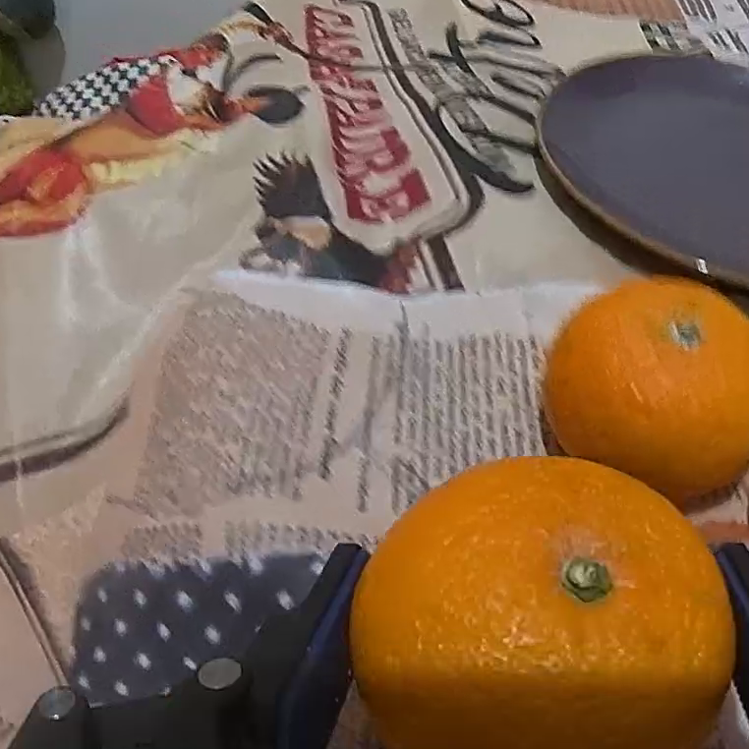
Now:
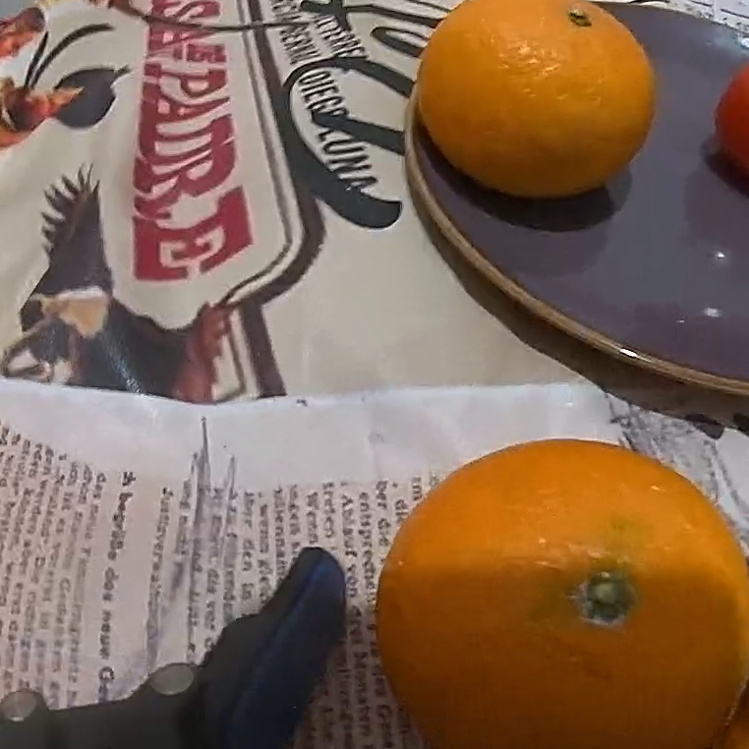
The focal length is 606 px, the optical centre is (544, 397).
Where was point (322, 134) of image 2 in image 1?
[470, 139]
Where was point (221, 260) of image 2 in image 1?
[408, 213]
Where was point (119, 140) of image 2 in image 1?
[316, 133]
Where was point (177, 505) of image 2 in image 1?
[385, 347]
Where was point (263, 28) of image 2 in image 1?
[401, 68]
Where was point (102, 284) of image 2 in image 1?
[325, 217]
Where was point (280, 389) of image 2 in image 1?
[460, 285]
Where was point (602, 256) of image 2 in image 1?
[670, 219]
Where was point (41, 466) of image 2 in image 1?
[276, 323]
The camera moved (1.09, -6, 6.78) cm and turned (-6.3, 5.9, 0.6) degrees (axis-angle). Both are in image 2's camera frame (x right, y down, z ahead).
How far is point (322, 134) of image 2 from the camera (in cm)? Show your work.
Match in image 1: (470, 139)
Lens distortion: too large to triangulate
Depth ~ 17.3 cm
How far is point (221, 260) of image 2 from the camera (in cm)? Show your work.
Match in image 1: (408, 213)
Lens distortion: too large to triangulate
Depth ~ 14.6 cm
